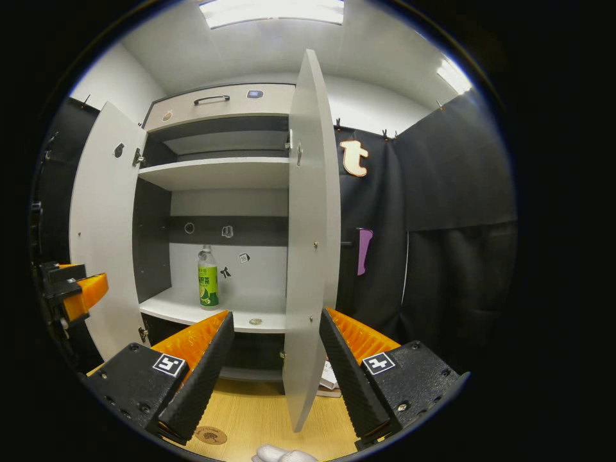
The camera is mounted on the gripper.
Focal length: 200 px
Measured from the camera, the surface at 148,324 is 363 millimetres away.
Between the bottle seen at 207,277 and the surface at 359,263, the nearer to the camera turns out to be the bottle seen at 207,277.
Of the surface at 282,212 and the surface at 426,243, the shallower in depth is the surface at 282,212.
